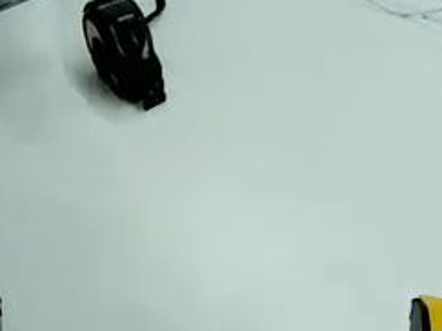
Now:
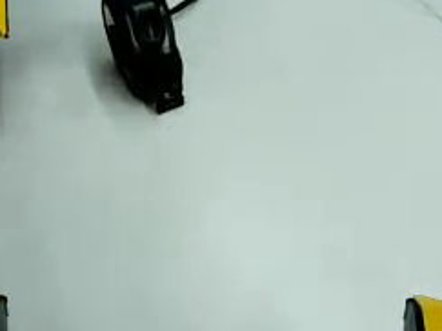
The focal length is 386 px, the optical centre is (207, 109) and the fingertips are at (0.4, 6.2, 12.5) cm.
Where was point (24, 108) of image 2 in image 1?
[21, 118]
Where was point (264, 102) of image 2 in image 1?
[234, 93]
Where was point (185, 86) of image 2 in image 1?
[165, 84]
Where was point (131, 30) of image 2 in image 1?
[116, 39]
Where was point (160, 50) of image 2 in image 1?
[141, 55]
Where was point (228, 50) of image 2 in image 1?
[194, 56]
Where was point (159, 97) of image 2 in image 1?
[144, 95]
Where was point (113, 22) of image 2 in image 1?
[98, 34]
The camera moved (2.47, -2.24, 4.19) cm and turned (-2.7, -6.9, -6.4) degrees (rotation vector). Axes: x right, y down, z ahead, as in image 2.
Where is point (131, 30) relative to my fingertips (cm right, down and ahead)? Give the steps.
Match in image 1: (116, 39)
Lens distortion: small
Corrected for the turn = (116, 39) rotated by (2.7, 6.9, 6.4) degrees = (172, 15)
Disparity in x = 172 - 131 = 41 px
Pixels from centre = 172 - 207 = -35 px
Depth = (focal length · move right - pixels from centre · move ahead) / disparity = (386 · 2.47 - (-35) · 4.19) / 41 = (953.42 - (-146.65)) / 41 = 1100.07 / 41 = 26.8 cm
Right of the camera ≈ -5.4 cm
Down from the camera ≈ -5.7 cm
From the fingertips = (right, down, depth) - fingertips = (-5.4, -5.7, 26.8) - (0.4, 6.2, 12.5) = (-5.8, -11.9, 14.3) cm
Between the fingers? no
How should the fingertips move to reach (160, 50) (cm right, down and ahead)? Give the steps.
Match in image 1: (141, 55)
Lens distortion: small
Corrected for the turn = (141, 55) rotated by (2.7, 6.9, 6.4) degrees = (195, 33)
Disparity in x = 195 - 160 = 35 px
Pixels from centre = 195 - 207 = -12 px
Depth = (focal length · move right - pixels from centre · move ahead) / disparity = (386 · 2.47 - (-12) · 4.19) / 35 = (953.42 - (-50.28)) / 35 = 1003.7 / 35 = 28.7 cm
Right of the camera = (x - centre x) · depth / focal length = (160 - 207) · 28.7 / 386 = -3.5 cm
Down from the camera = (y - centre y) · depth / focal length = (50 - 109) · 28.7 / 386 = -4.4 cm
From the fingertips = (right, down, depth) - fingertips = (-3.5, -4.4, 28.7) - (0.4, 6.2, 12.5) = (-3.9, -10.6, 16.2) cm
Between the fingers? no
